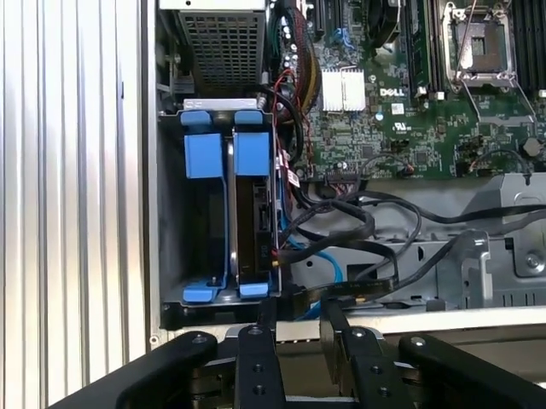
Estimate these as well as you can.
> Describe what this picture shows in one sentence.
A black gripper is positioned over an open Dell computer, with a green circuit board, bundles of cables and a drive bay with blue plastic parts in view.
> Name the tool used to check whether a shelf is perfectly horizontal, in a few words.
A spirit level
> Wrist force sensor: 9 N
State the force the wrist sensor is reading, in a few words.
9 N
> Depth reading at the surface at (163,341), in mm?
180
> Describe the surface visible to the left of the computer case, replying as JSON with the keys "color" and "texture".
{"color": "white or light grey", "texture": "ridged"}
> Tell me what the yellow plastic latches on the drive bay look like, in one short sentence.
The plastic latches on the drive bay are blue, not yellow.
